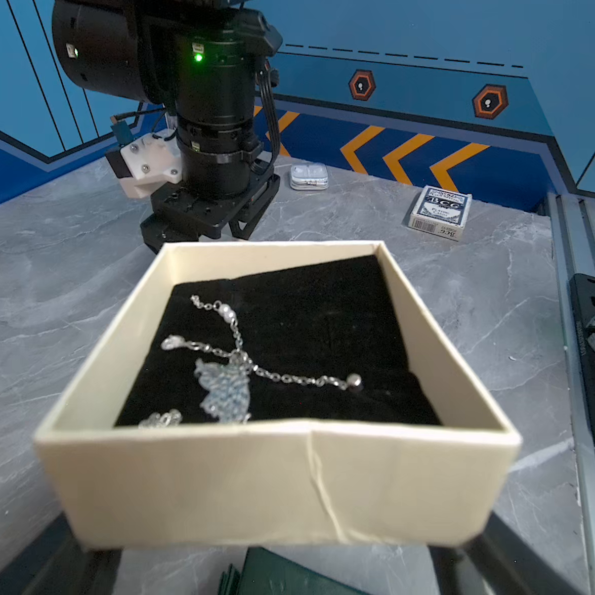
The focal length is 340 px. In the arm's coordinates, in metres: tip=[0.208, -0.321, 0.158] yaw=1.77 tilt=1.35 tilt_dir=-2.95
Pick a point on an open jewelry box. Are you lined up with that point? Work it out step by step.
Open jewelry box: pixel (276, 477)
Going straight down, the gripper lands at: (273, 584)
Gap right in the picture ≈ -0.001 m
Gap up in the picture ≈ -0.016 m (as if seen from straight overhead; perspective puts the point's pixel above the landing spot)
Picture right, in the arm's axes = (cos(yaw), sin(yaw)) = (cos(1.77), sin(1.77)) = (-0.198, 0.980)
Picture up, in the arm's axes = (-sin(yaw), cos(yaw)) = (-0.980, -0.198)
Move = gap right * picture right + gap up * picture up = -0.001 * (-0.198, 0.980) + (-0.016) * (-0.980, -0.198) = (0.016, 0.002) m
Target = tip + move = (0.208, -0.321) + (0.016, 0.002) = (0.224, -0.319) m
Length of the move = sqrt(0.016^2 + 0.002^2) = 0.016 m
Lined up (within 0.02 m)? 0.016 < 0.02, so yes
